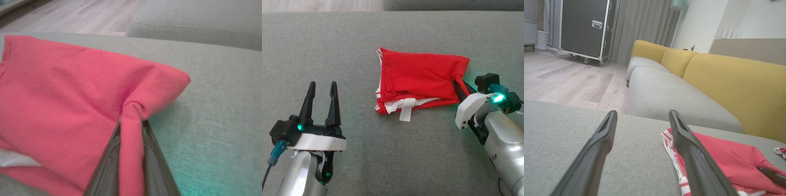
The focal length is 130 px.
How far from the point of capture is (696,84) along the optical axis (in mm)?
1346

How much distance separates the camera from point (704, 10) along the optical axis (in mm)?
2162

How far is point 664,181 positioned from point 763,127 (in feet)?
2.35

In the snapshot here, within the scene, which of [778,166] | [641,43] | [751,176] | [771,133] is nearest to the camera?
[751,176]

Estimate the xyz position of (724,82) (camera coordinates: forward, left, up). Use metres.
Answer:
(0.997, -0.490, 0.110)

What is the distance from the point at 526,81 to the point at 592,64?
4.386 feet

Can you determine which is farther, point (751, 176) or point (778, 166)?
point (778, 166)

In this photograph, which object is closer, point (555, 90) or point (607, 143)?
point (607, 143)

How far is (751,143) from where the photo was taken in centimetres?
43.4

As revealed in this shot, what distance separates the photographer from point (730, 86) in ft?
3.06

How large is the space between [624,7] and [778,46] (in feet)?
9.98

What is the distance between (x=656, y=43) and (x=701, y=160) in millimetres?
3644

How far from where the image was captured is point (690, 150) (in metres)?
0.07

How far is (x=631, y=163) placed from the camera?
21.3 cm

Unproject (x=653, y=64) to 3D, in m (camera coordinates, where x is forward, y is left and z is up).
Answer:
(1.921, 0.030, 0.465)

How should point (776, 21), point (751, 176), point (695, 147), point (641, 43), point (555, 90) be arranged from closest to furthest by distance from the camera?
point (695, 147) < point (751, 176) < point (555, 90) < point (776, 21) < point (641, 43)

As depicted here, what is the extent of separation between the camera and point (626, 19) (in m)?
3.10

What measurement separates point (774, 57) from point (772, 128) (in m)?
0.64

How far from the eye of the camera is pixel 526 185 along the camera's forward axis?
13.3 cm

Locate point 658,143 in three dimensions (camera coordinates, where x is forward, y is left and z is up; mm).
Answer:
(284, -8, -97)

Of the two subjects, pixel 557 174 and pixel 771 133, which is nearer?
pixel 557 174

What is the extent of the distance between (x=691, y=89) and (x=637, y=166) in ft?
2.77

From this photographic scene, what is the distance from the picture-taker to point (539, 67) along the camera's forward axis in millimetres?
1511
